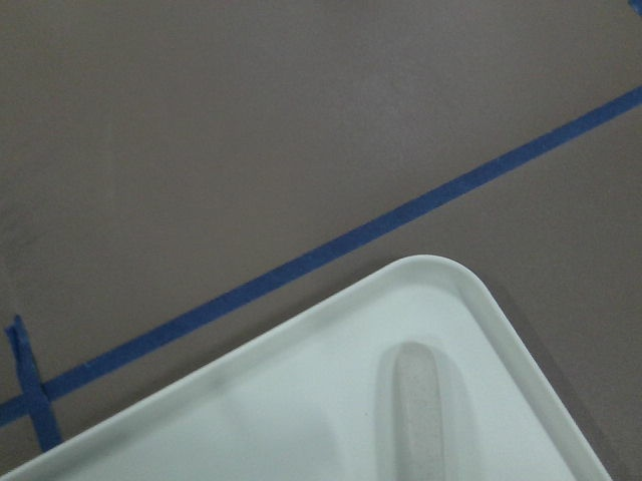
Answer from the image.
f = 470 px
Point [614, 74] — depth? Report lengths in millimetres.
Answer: The camera sees point [614, 74] at a depth of 273 mm.
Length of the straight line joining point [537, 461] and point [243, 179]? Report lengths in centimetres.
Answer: distance from point [537, 461] to point [243, 179] is roughly 19.6 cm
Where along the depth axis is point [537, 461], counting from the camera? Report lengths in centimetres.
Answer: From where the picture was taken, point [537, 461] is about 21.1 cm away.
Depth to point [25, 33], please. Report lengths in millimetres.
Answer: Seen from the camera, point [25, 33] lies at a depth of 272 mm.
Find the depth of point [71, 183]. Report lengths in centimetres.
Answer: From where the picture was taken, point [71, 183] is about 24.6 cm away.
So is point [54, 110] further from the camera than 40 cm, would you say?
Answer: no
